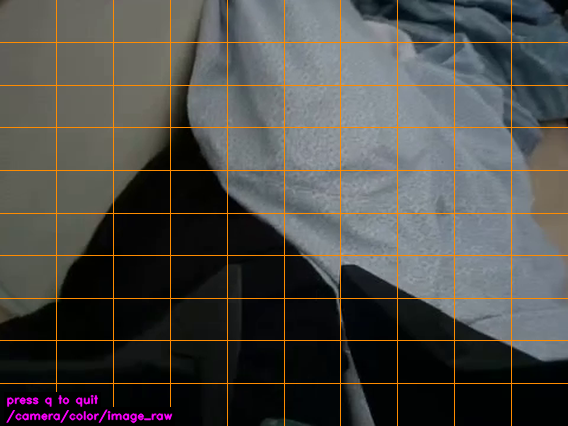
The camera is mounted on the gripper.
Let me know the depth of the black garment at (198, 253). About 22.9 cm
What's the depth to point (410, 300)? About 8.3 cm
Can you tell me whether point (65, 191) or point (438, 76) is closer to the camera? Point (65, 191)
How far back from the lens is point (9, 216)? About 13.3 cm
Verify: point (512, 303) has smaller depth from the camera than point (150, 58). No
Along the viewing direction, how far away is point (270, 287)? About 22.5 cm
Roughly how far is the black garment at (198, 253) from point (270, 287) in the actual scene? About 4.8 cm
